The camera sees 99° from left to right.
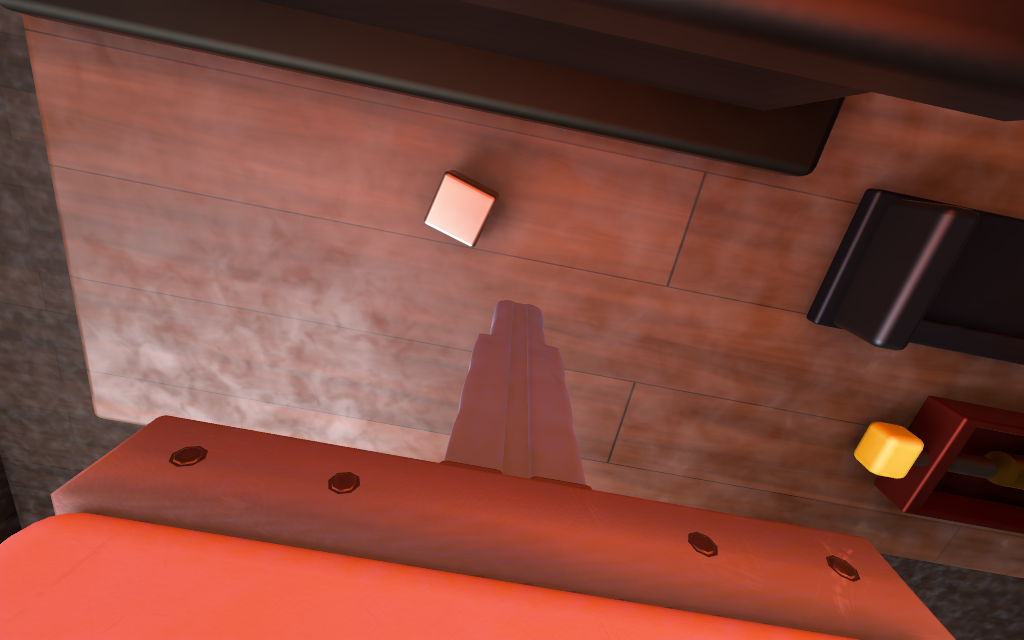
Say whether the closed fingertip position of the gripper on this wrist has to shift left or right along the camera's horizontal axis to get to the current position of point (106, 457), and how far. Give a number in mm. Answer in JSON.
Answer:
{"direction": "left", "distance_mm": 61}

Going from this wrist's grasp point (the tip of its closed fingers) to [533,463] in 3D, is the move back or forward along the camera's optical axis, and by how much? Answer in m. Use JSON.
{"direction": "back", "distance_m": 0.111}

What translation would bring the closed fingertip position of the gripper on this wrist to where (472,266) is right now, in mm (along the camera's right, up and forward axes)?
(-41, 56, 223)

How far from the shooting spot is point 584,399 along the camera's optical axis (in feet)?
1.582

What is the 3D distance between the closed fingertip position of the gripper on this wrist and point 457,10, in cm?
18.0

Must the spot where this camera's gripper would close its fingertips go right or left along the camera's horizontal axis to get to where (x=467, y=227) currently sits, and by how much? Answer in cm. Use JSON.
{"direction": "left", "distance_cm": 4.0}

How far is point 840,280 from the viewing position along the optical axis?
40.8cm

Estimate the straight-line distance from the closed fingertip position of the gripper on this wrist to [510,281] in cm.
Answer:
23.1

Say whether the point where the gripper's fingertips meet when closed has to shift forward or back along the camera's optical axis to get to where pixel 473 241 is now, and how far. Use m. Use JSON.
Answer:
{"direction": "forward", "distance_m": 0.174}

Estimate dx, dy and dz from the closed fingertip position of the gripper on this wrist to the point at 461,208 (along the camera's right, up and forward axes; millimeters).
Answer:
(-45, 98, 164)

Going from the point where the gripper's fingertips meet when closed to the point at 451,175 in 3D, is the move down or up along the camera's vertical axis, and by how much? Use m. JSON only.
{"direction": "up", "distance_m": 0.123}

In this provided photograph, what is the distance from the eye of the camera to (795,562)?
0.071 m

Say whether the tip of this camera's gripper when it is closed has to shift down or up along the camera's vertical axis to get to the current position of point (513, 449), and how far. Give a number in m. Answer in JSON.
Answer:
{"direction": "down", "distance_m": 0.028}

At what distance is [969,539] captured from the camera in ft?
1.766

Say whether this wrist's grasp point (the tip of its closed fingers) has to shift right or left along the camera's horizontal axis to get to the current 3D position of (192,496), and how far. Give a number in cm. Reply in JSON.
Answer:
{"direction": "left", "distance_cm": 4.6}

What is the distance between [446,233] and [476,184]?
0.050 meters

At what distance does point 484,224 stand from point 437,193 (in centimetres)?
4.7

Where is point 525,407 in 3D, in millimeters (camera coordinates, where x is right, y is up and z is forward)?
(4, -24, 120)

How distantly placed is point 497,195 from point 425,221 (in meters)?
0.067

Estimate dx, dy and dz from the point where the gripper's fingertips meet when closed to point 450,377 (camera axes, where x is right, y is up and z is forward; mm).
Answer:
(-69, -60, 269)
